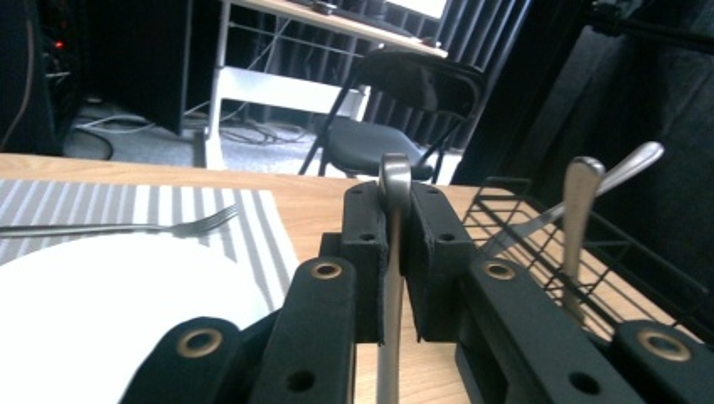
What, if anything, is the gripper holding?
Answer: A metal utensil.
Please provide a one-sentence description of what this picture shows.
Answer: A black gripper holds a metal utensil upright above a wooden table, with a white plate and a fork on a striped placemat to the left, a black wire basket containing utensils to the right, and a black chair in the background.
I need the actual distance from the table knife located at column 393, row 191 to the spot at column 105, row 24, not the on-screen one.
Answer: about 77.0 inches
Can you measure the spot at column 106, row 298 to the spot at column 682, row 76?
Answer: about 60.0 inches
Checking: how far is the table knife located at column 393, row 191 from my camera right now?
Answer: about 3.7 inches
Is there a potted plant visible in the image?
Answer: No, there is not.
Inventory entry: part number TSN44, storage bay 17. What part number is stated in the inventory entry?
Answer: TSN44
